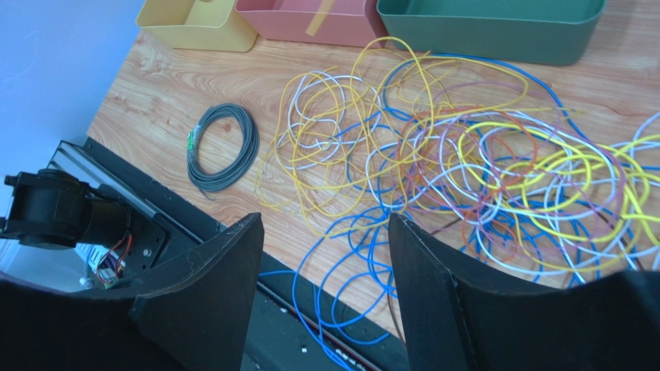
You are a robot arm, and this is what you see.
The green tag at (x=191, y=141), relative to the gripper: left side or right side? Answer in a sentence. The lateral correction needed for the green tag at (x=191, y=141) is to the left.
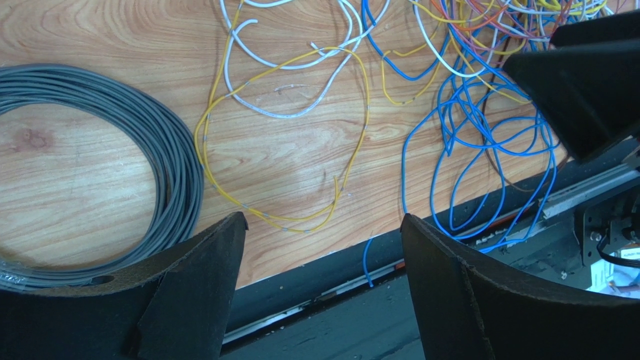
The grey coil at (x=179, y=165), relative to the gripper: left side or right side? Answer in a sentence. The lateral correction needed for the grey coil at (x=179, y=165) is to the left.
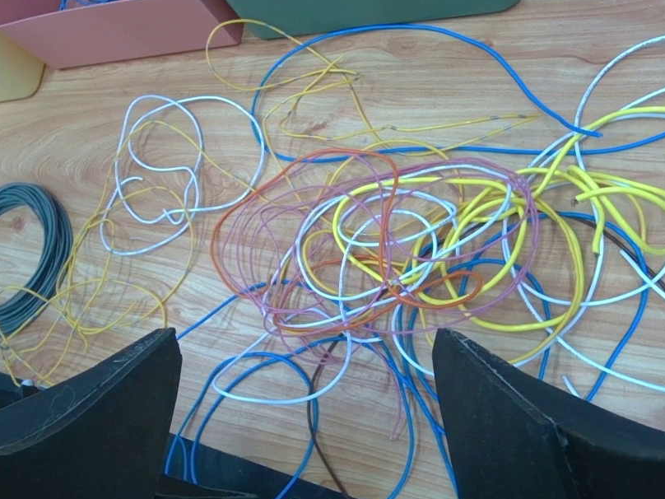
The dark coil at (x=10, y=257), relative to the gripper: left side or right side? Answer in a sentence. The lateral correction needed for the dark coil at (x=10, y=257) is to the left.
